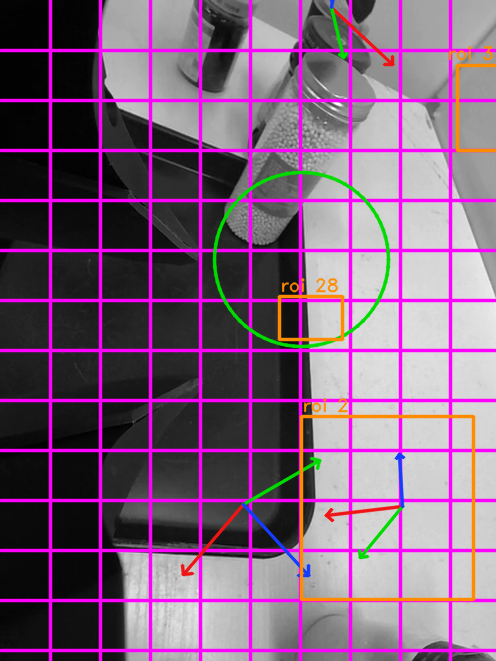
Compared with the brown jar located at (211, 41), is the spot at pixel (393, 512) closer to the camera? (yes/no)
yes
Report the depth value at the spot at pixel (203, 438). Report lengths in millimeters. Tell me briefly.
About 278 millimeters.
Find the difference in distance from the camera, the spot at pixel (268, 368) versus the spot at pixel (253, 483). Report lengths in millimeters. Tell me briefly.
Approximately 47 millimeters.
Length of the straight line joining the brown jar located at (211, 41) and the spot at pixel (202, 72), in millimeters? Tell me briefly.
Roughly 33 millimeters.
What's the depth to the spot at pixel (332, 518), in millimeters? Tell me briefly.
Roughly 289 millimeters from the viewpoint.
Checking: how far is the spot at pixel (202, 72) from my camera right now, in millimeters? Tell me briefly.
I'd estimate 446 millimeters.
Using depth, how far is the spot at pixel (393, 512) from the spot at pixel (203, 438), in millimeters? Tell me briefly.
Best guess: 162 millimeters.
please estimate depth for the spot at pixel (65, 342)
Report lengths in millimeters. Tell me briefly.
The camera is 268 millimeters from the spot at pixel (65, 342).
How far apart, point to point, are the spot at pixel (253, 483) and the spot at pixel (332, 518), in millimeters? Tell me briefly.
The distance is about 65 millimeters.
